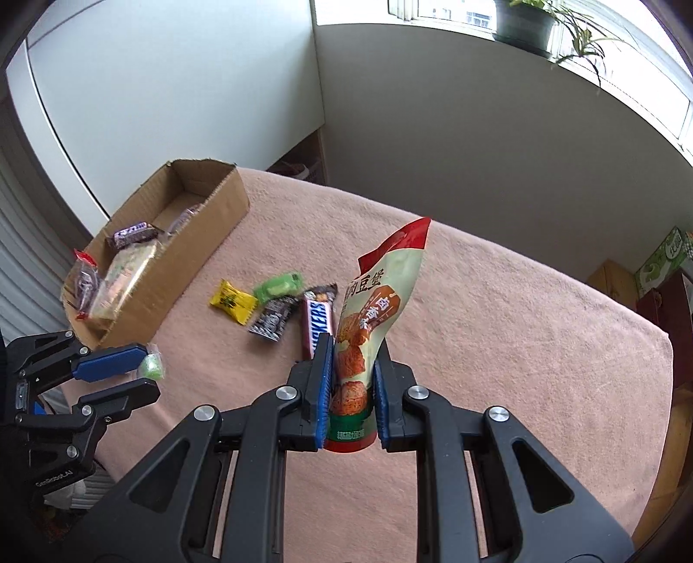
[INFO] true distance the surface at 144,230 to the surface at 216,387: 9.6 inches
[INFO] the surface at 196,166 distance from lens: 11.8 inches
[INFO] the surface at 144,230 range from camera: 11.1 inches
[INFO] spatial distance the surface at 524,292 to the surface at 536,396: 4.1 inches
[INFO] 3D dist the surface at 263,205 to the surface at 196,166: 4.6 inches
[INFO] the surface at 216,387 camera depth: 7.6 inches
